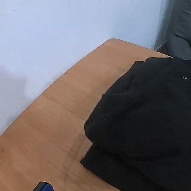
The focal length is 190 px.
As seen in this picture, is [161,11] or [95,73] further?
[161,11]

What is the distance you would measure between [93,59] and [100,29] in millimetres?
114

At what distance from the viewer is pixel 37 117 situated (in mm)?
464

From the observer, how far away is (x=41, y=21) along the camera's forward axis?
421mm

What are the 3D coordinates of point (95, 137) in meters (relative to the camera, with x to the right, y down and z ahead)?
(-0.001, 0.058, 0.255)

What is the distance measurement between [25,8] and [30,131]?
0.946ft

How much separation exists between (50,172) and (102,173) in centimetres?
12.1

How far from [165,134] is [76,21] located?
1.349 ft

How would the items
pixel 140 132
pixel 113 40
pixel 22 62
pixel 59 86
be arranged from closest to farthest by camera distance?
pixel 140 132 → pixel 22 62 → pixel 59 86 → pixel 113 40

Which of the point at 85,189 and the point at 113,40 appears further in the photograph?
the point at 113,40

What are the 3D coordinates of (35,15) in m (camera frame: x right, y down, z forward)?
(-0.147, -0.192, 0.399)

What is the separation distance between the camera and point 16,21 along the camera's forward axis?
36.6cm

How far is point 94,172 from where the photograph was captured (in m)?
0.305

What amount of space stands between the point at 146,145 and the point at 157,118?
4.5 cm

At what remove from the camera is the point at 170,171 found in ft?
0.759

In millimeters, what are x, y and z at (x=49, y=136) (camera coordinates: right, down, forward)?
(-111, 90, 418)

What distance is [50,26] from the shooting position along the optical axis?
0.448 meters

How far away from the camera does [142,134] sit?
0.247 metres

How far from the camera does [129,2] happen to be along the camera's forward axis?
25.60 inches

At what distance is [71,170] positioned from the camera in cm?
34.9

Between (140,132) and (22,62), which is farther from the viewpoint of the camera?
(22,62)

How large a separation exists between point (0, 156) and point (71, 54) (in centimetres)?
35.0

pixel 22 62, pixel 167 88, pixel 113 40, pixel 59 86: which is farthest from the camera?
pixel 113 40
